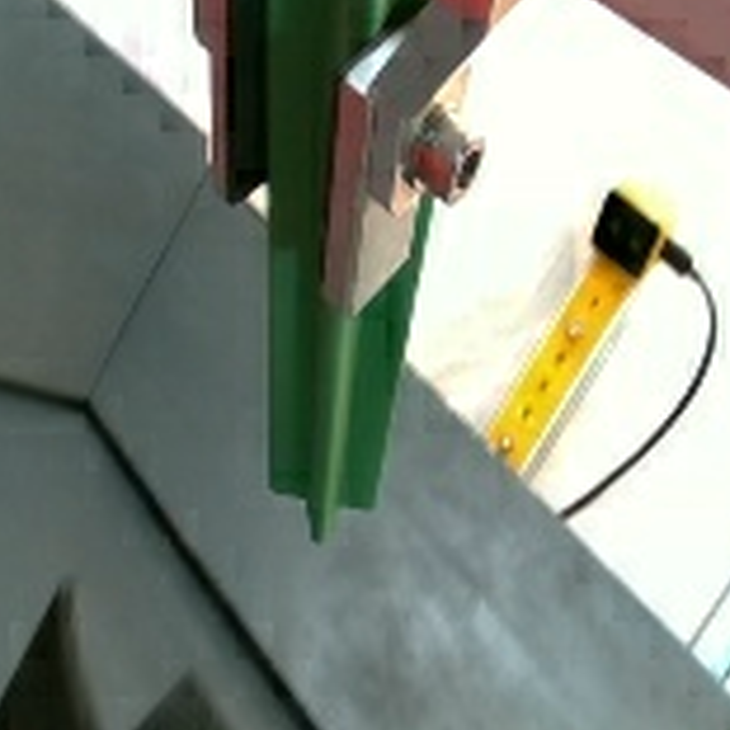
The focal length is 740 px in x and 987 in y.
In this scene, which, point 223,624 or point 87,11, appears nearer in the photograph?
point 223,624

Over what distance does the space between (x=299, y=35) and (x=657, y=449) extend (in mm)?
520

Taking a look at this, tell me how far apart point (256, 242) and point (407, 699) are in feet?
0.973

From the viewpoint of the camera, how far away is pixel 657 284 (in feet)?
1.990

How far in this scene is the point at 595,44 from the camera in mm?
656

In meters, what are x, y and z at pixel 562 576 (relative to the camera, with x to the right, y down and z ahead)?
(0.120, 0.098, 0.477)

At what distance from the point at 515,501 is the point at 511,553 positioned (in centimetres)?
3.2

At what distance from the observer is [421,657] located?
429mm

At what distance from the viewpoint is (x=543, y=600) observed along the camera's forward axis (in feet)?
1.525

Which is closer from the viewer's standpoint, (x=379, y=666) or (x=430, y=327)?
(x=379, y=666)

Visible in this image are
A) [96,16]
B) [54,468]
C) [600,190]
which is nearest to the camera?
[54,468]

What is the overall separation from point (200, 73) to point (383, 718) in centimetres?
54.6

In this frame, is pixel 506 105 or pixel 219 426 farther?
pixel 506 105

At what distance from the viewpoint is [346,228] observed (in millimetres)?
121

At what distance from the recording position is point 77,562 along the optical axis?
357mm

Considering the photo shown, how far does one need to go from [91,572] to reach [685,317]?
458 mm

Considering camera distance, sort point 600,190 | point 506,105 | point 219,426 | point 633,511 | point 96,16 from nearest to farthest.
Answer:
point 219,426 → point 633,511 → point 600,190 → point 506,105 → point 96,16

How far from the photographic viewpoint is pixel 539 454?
0.596 metres

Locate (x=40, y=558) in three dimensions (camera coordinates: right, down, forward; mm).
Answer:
(-155, 70, 335)

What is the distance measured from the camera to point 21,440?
39.7 cm

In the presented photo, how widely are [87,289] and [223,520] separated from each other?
0.154 metres

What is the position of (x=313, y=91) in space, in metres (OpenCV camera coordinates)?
(-0.009, -0.035, 0.128)

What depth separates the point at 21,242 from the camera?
1.415 feet
